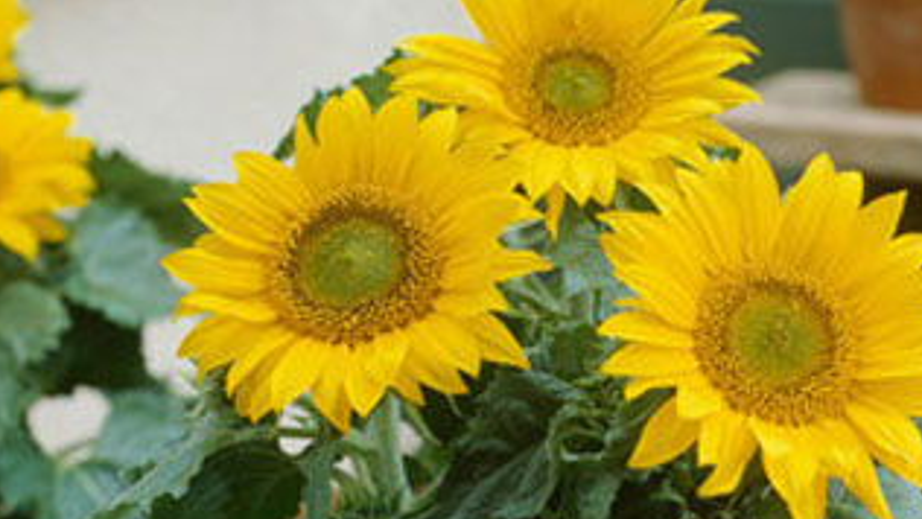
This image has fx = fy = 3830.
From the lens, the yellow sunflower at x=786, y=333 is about 135 cm away.
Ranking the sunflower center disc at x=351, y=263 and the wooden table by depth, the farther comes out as the wooden table.
